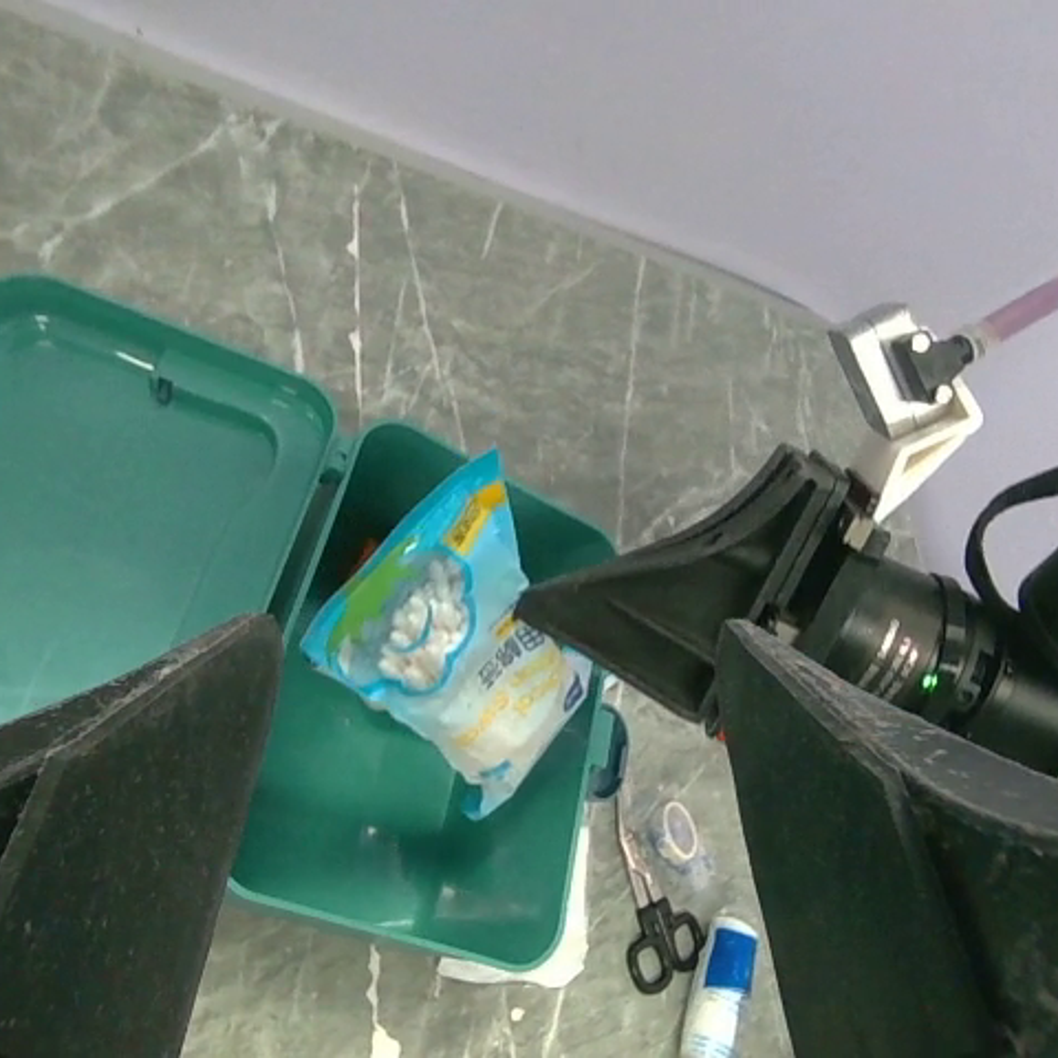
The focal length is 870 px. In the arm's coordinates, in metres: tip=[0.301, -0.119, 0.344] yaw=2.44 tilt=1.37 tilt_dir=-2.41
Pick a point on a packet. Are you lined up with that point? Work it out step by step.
Packet: pixel (422, 633)
Spot straight below the gripper: (134, 834)
Error right in the picture ≈ 0.044 m
Error up in the picture ≈ 0.050 m
Picture right, in the arm's axes = (cos(yaw), sin(yaw)) = (cos(2.44), sin(2.44)) = (-0.764, 0.645)
Picture up, in the arm's axes = (-sin(yaw), cos(yaw)) = (-0.645, -0.764)
Move = error right × picture right + error up × picture up = 0.044 × (-0.764, 0.645) + 0.050 × (-0.645, -0.764) = (-0.066, -0.010) m
Target = tip + move = (0.301, -0.119) + (-0.066, -0.010) = (0.235, -0.129) m
Distance to move = √((-0.066)² + (-0.010)²) = 0.067 m
Lined up (within 0.02 m)? 0.067 ≥ 0.02, so no
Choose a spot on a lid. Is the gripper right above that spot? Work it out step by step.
Lid: pixel (87, 483)
Spot straight below the gripper: (134, 834)
Error right in the picture ≈ -0.061 m
Error up in the picture ≈ 0.129 m
Picture right, in the arm's axes = (cos(yaw), sin(yaw)) = (cos(2.44), sin(2.44)) = (-0.764, 0.645)
Picture up, in the arm's axes = (-sin(yaw), cos(yaw)) = (-0.645, -0.764)
Move = error right × picture right + error up × picture up = -0.061 × (-0.764, 0.645) + 0.129 × (-0.645, -0.764) = (-0.037, -0.138) m
Target = tip + move = (0.301, -0.119) + (-0.037, -0.138) = (0.264, -0.257) m
Distance to move = √((-0.037)² + (-0.138)²) = 0.143 m
Lined up (within 0.02 m)? 0.143 ≥ 0.02, so no
